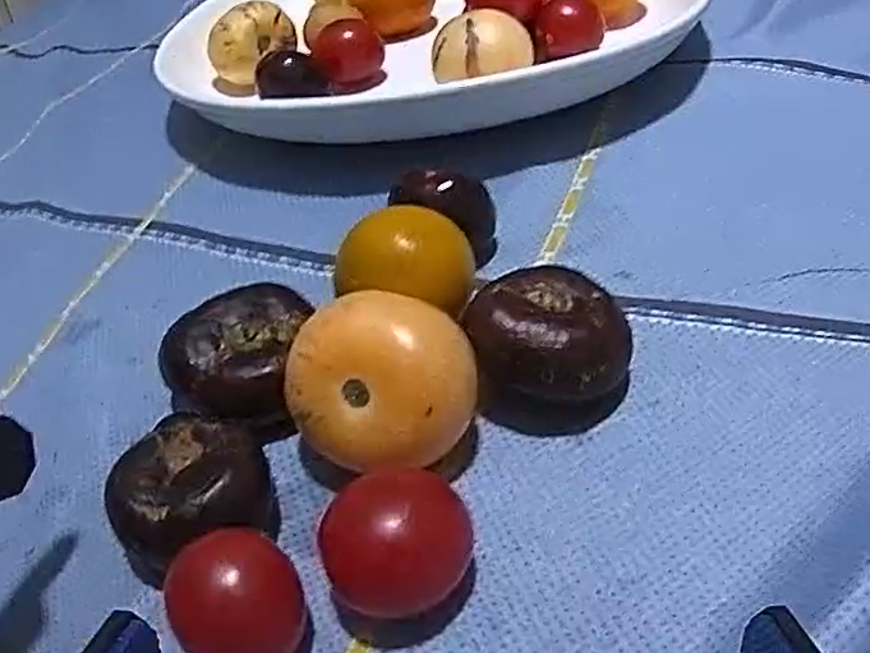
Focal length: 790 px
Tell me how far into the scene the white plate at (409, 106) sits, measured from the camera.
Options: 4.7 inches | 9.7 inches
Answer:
9.7 inches
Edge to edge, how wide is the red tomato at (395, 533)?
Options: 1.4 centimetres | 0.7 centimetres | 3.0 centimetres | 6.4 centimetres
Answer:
3.0 centimetres
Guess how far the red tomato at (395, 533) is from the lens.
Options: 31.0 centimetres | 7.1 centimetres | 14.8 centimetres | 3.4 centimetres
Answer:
14.8 centimetres
